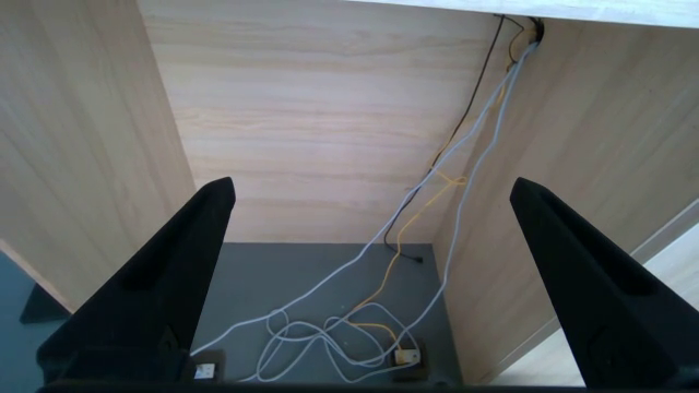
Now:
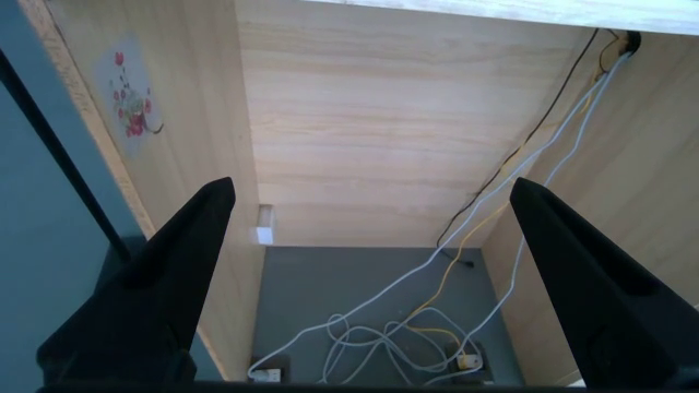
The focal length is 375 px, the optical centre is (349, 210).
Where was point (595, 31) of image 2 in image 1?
[501, 21]
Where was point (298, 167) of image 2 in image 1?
[231, 161]
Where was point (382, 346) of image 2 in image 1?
[320, 341]
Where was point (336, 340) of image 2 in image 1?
[274, 334]
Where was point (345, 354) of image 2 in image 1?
[282, 349]
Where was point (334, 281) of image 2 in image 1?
[279, 275]
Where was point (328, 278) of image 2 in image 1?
[272, 273]
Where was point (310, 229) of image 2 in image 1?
[255, 224]
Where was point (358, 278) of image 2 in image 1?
[303, 273]
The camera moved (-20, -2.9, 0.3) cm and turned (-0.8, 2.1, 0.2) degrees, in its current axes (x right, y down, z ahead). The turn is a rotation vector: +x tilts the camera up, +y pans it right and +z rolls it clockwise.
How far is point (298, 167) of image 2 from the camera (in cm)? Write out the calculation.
Same point in image 1: (231, 161)
Lens distortion: small
With the camera's turn undone = (231, 161) rotated by (0.8, -2.1, -0.2) degrees = (215, 155)
Parallax in x = 215 - 298 = -83 px
Pixels from centre = 215 - 349 = -134 px
Depth = (focal length × move right - pixels from centre × move ahead) / parallax = (375 × (-20) - (-134) × 0.3) / (-83) = (-7500 - (-40.2)) / (-83) = -7459.8 / (-83) = 89.9 cm
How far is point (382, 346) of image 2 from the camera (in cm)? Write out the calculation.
Same point in image 1: (320, 341)
Lens distortion: small
With the camera's turn undone = (320, 341) rotated by (0.8, -2.1, -0.2) degrees = (307, 336)
Parallax in x = 307 - 382 = -75 px
Pixels from centre = 307 - 349 = -42 px
Depth = (focal length × move right - pixels from centre × move ahead) / parallax = (375 × (-20) - (-42) × 0.3) / (-75) = (-7500 - (-12.6)) / (-75) = -7487.4 / (-75) = 99.8 cm
